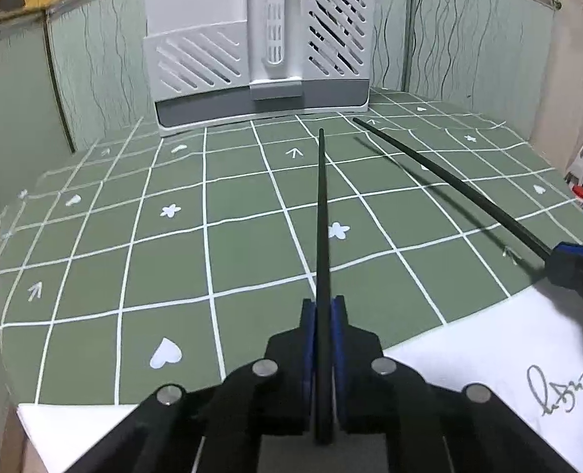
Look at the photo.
<question>So how far away from us is the surface at <331, 262> in this picture?</question>
<answer>15.2 cm</answer>
<question>So how far away from us is the surface at <214, 354> in this picture?</question>
<answer>11.7 cm</answer>
<question>So how far away from us is the surface at <487, 175> in this picture?</question>
<answer>21.5 cm</answer>
<question>So how far away from us is the surface at <120, 115> in this picture?</question>
<answer>65.0 cm</answer>
<question>So how far away from us is the surface at <192, 228> in this picture?</question>
<answer>17.6 cm</answer>
<question>So how far away from us is the surface at <449, 41> in this picture?</question>
<answer>51.5 cm</answer>
<question>At what distance from the camera does the surface at <83, 202> appear?</question>
<answer>21.1 cm</answer>
<question>Measure the straight-line distance from the surface at <192, 228> to the surface at <120, 115>.</question>
<answer>68.3 cm</answer>
